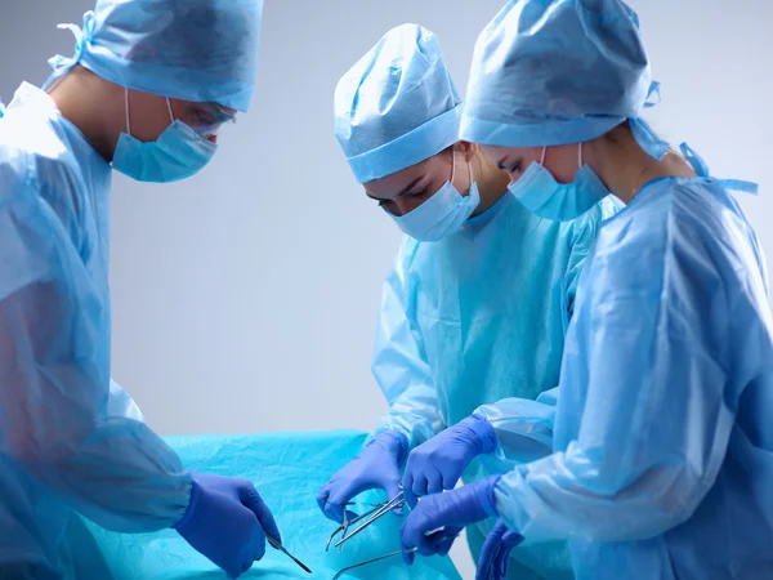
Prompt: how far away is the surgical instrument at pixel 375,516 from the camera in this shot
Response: About 1.70 meters

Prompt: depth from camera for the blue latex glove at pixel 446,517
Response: About 1.56 meters

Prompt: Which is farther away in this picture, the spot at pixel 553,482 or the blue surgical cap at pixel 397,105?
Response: The blue surgical cap at pixel 397,105

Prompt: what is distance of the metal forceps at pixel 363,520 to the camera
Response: About 1.78 meters

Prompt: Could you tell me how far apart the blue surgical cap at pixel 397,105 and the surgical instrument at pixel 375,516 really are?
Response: About 0.53 meters

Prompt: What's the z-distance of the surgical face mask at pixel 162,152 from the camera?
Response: About 1.62 meters

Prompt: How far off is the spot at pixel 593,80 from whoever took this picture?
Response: About 1.49 meters

